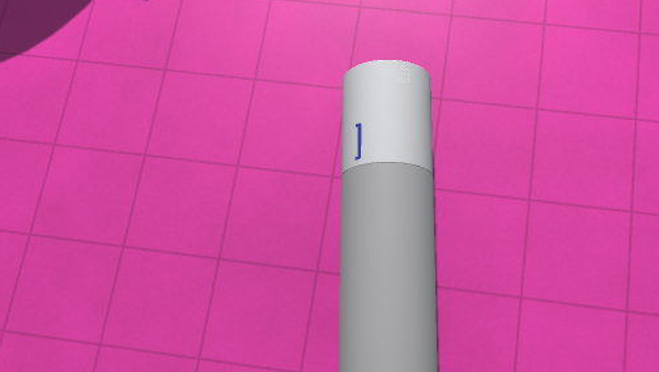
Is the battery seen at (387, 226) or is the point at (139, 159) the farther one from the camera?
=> the point at (139, 159)
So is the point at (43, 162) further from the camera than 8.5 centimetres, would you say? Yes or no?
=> yes
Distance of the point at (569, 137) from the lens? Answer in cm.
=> 18.6 centimetres
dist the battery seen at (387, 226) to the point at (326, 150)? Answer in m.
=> 0.037 metres
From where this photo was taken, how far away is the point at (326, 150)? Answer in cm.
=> 19.1 centimetres
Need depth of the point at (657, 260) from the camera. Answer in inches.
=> 6.8 inches
